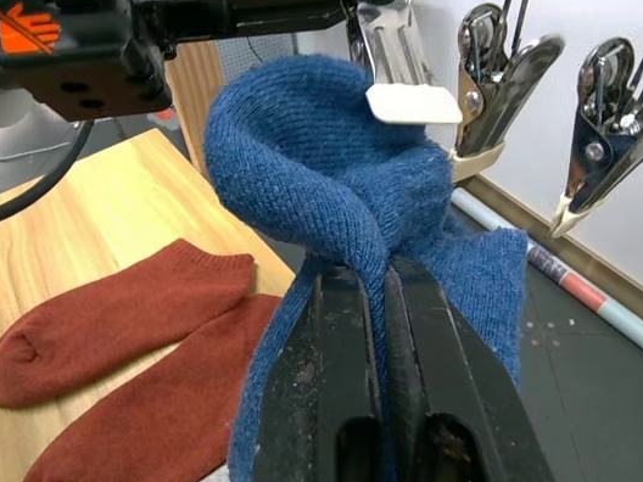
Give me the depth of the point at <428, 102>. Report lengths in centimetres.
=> 12.3 centimetres
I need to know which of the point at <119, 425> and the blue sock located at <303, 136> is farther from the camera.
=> the point at <119, 425>
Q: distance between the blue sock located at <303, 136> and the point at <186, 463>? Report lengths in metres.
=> 0.241 metres
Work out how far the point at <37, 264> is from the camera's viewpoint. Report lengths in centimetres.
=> 39.0 centimetres
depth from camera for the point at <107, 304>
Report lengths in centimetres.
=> 35.4 centimetres
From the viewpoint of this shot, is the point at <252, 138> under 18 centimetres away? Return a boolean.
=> true
